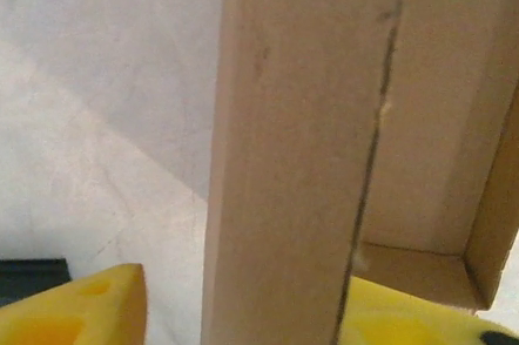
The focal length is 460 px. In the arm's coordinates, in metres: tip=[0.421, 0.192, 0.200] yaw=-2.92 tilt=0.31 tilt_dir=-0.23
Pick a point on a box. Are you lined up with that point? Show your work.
Box: pixel (496, 24)
Going straight down, the gripper lands at: (305, 76)
Offset right in the picture: about 0.091 m
Offset up in the picture: about 0.031 m
Picture right, in the arm's axes = (cos(yaw), sin(yaw)) = (cos(-2.92), sin(-2.92)) = (-0.976, -0.220)
Picture up, in the arm's axes = (-sin(yaw), cos(yaw)) = (0.220, -0.976)
Move = offset right * picture right + offset up * picture up = 0.091 * (-0.976, -0.220) + 0.031 * (0.220, -0.976) = (-0.082, -0.050) m
New position = tip + move = (0.421, 0.192) + (-0.082, -0.050) = (0.339, 0.142) m
Distance to move = sqrt((-0.082)^2 + (-0.050)^2) = 0.096 m
Lined up (within 0.02 m)? 0.096 >= 0.02, so no
